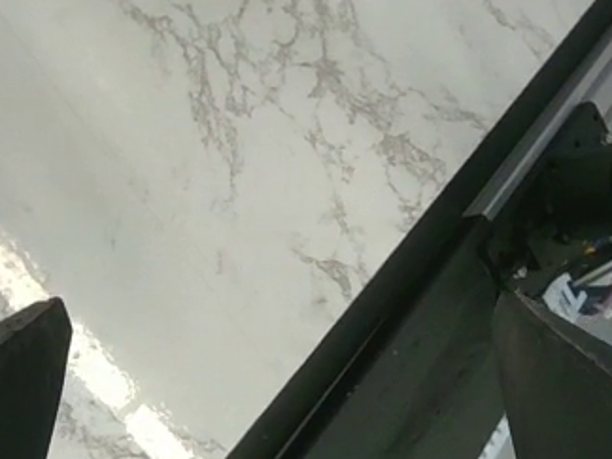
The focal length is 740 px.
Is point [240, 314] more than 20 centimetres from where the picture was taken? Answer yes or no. Yes.
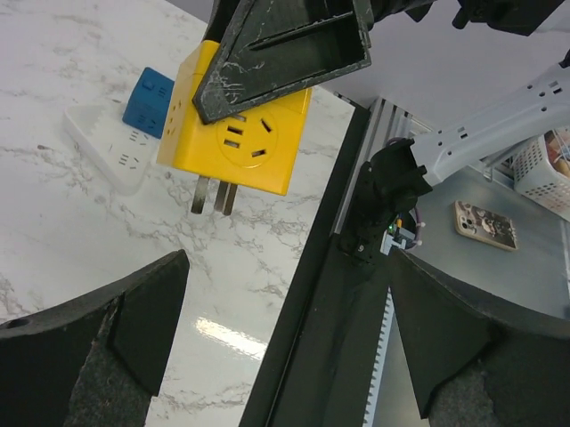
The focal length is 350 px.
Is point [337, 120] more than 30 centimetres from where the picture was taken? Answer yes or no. Yes.
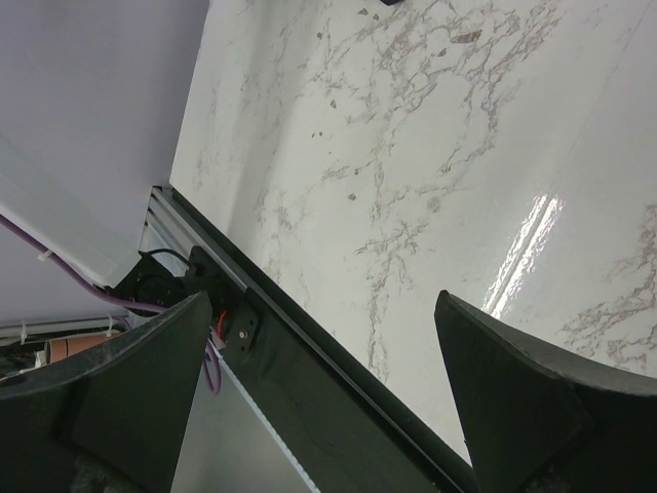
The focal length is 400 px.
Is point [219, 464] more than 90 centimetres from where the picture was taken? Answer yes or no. No.
